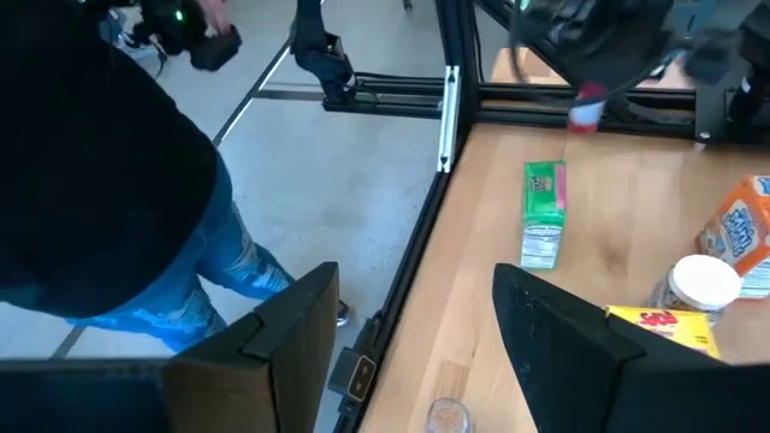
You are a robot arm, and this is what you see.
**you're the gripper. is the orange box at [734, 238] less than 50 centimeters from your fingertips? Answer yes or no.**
yes

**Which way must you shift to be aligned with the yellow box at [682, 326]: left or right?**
right

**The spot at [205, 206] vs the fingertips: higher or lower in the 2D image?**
higher

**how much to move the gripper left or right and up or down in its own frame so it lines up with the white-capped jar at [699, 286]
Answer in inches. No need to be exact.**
10 inches right, 4 inches down

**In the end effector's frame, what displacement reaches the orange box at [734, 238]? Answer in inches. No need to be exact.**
13 inches right, 4 inches down, 9 inches forward

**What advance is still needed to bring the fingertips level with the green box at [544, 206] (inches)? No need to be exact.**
10 inches

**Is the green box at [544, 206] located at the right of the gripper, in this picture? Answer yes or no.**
yes

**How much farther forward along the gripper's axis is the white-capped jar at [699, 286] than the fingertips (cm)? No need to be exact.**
18 centimeters

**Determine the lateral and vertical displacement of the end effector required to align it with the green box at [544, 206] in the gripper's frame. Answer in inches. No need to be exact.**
6 inches right, 3 inches down

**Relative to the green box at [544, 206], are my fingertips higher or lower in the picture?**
lower

